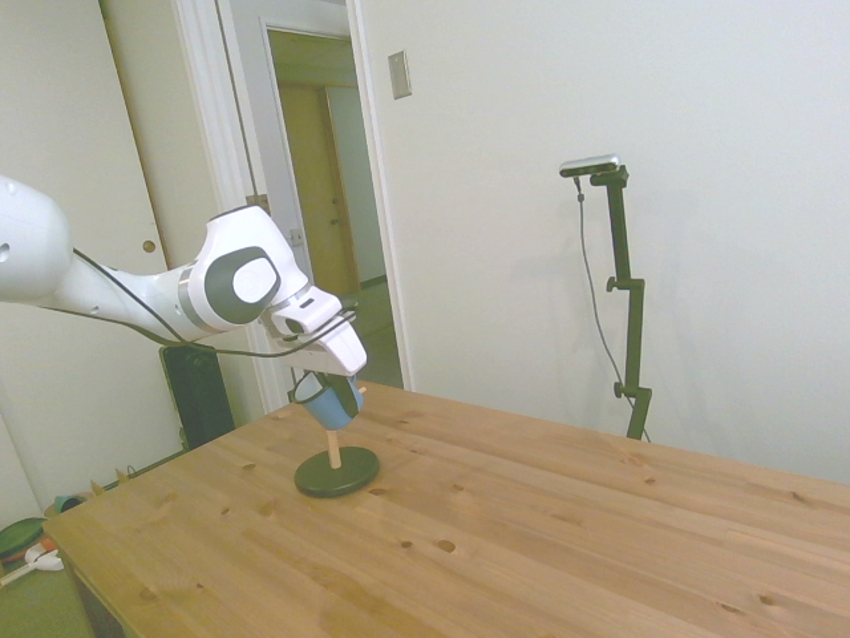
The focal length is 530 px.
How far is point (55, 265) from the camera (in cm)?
46.5
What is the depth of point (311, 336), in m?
0.702
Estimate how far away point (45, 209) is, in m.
0.459
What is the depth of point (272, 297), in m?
0.666
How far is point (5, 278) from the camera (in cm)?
43.9
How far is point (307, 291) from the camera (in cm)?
72.8
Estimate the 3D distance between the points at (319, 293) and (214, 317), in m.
0.155
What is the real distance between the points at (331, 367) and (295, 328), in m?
0.078
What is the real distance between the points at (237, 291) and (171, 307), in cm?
9.1
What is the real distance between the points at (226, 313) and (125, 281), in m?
0.135
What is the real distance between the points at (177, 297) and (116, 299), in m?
0.066
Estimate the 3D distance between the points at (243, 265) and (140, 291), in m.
0.139
